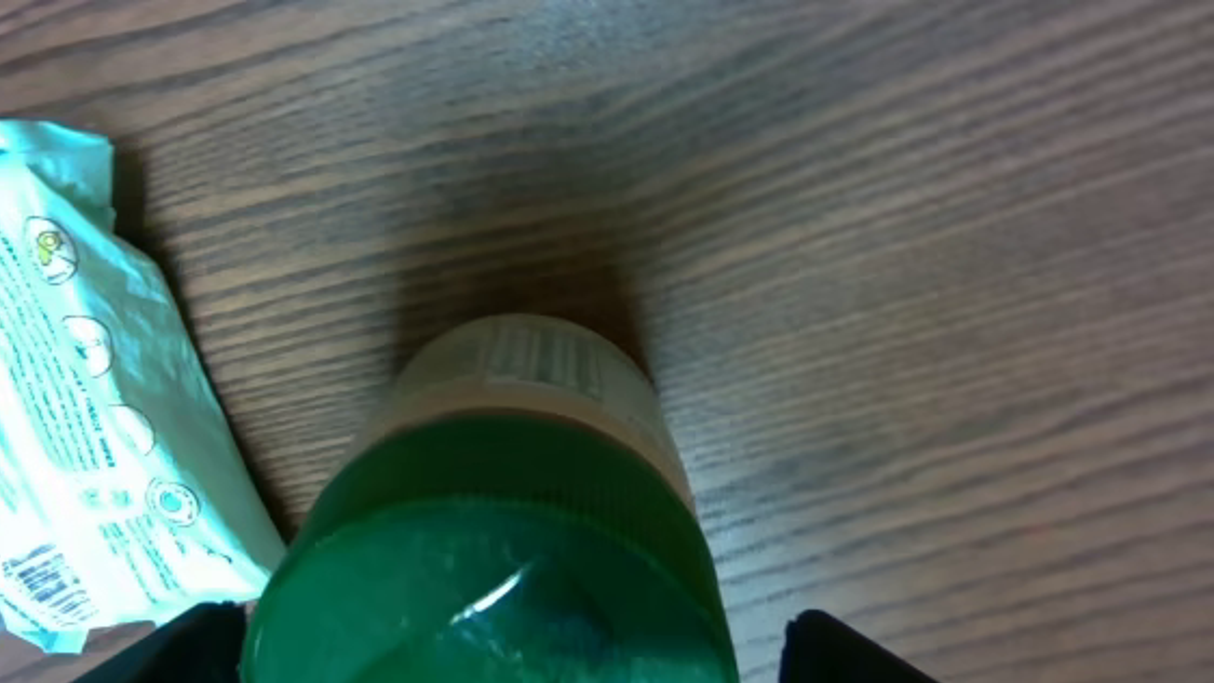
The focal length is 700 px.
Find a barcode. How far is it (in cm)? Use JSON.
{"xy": [39, 569], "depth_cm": 16.5}
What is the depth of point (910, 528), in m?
0.169
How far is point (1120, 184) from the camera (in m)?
0.140
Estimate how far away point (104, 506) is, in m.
0.157
